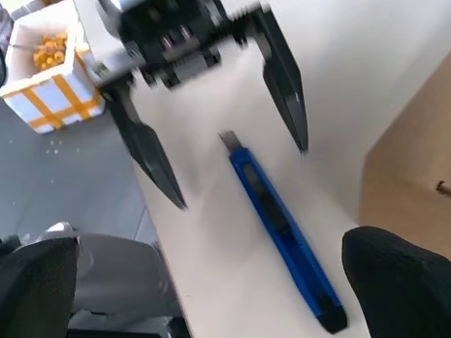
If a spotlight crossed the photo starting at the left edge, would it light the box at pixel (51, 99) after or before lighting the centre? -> Before.
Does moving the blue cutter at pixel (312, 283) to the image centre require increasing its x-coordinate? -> No.
